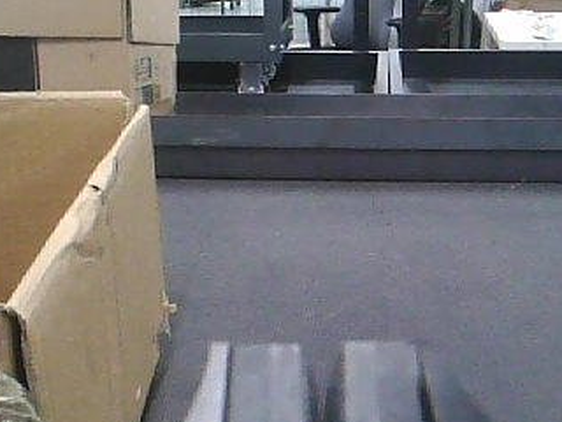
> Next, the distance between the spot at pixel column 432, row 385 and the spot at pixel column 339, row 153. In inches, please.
I'd say 36.5 in.
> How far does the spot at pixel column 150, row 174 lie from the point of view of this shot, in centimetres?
The spot at pixel column 150, row 174 sits about 58.4 cm away.
